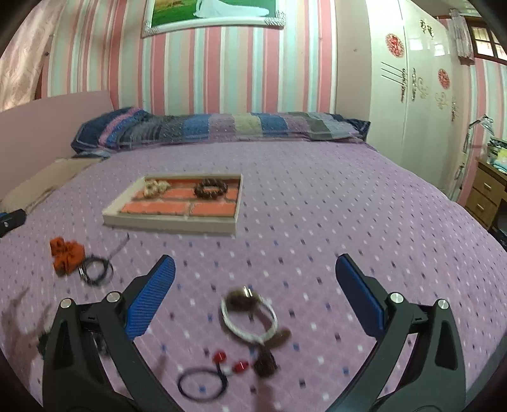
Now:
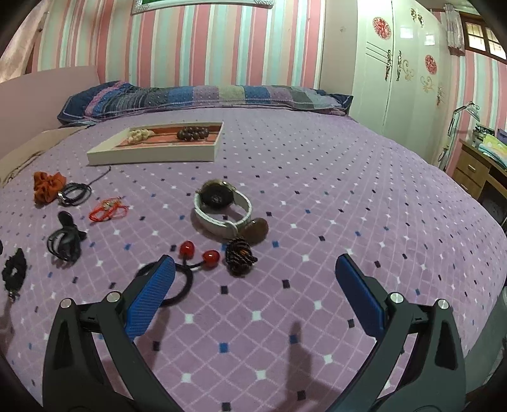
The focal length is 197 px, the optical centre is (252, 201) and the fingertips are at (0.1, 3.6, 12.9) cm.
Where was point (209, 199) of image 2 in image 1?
[236, 303]
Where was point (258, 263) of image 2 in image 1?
[281, 367]
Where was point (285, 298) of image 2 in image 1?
[302, 394]
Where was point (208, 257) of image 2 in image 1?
[239, 367]
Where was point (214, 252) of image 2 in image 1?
[244, 363]
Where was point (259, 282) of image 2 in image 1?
[281, 382]
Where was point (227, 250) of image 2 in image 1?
[255, 360]
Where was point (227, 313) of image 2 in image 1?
[254, 405]
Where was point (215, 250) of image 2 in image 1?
[244, 358]
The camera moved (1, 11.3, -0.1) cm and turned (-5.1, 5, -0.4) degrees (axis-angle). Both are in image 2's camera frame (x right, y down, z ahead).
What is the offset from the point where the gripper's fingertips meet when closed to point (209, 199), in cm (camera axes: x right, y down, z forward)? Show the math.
Match in image 1: (236, 303)
Lens distortion: too large to triangulate
Depth by eye ≈ 23.7 cm
Right of the camera = (x - centre x) × depth / focal length = (209 - 252) × 23.7 / 197 = -5.2 cm
Down from the camera = (y - centre y) × depth / focal length = (199 - 201) × 23.7 / 197 = -0.2 cm
Offset = (right, down, depth) - fingertips = (-5.2, -0.2, 23.7) - (0.1, 3.6, 12.9) = (-5.3, -3.8, 10.8) cm
If I closed now, would that point be between the fingertips? no
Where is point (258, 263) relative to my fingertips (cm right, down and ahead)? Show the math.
Match in image 1: (281, 367)
Lens distortion: too large to triangulate
Depth by eye ≈ 17.9 cm
Right of the camera ≈ 0.6 cm
Down from the camera ≈ 5.8 cm
Offset = (right, down, depth) - fingertips = (0.6, 5.8, 17.9) - (0.1, 3.6, 12.9) = (0.5, 2.2, 5.0) cm
If I closed now, would that point be between the fingertips? no
